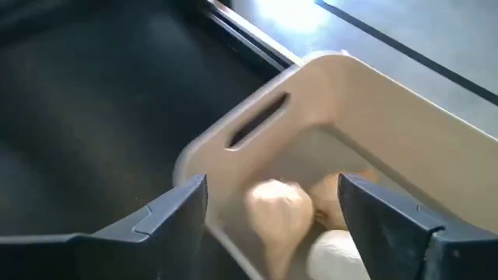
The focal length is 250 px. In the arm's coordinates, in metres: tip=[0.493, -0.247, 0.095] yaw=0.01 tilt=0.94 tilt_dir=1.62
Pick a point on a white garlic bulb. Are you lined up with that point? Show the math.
White garlic bulb: at (278, 204)
Spot straight below the gripper: (275, 217)
Offset right in the image ~ 0.002 m
Offset up in the image ~ 0.007 m
Image right, in the arm's axes = (cos(yaw), sin(yaw)) = (cos(0.01), sin(0.01)) = (1.000, 0.010)
Image up, in the arm's axes = (-sin(yaw), cos(yaw)) = (-0.010, 1.000)
Move = offset right * image right + offset up * image up = 0.002 * (1.000, 0.010) + 0.007 * (-0.010, 1.000) = (0.002, 0.007) m
Target = tip + move = (0.493, -0.247) + (0.002, 0.007) = (0.495, -0.240) m
Length of the move = sqrt(0.002**2 + 0.007**2) = 0.007 m
Lined up (within 0.02 m)? 0.007 < 0.02, so yes
